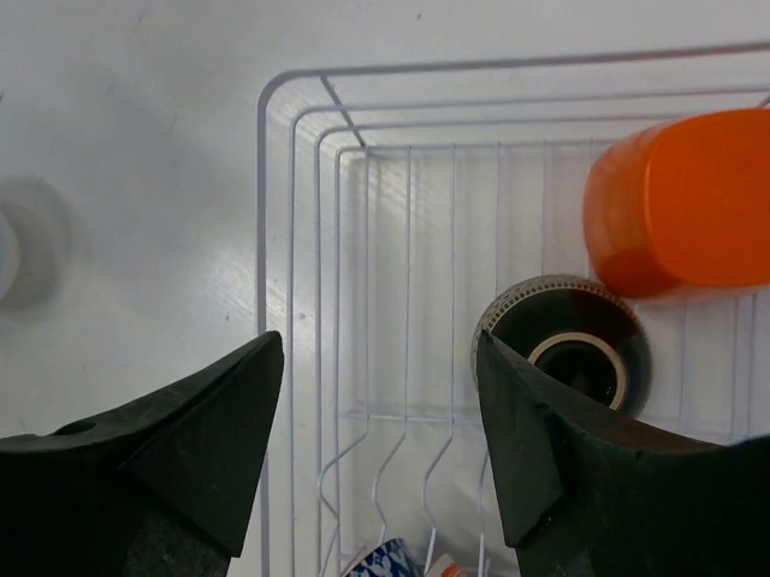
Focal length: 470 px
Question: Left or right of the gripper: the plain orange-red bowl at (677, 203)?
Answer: right

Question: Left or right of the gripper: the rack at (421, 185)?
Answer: right

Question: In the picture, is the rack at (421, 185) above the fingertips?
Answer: yes

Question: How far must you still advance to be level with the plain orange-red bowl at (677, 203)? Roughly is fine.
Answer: 4 in

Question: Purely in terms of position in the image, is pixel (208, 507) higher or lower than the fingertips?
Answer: lower

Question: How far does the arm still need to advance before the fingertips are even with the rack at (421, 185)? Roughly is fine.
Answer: 8 in

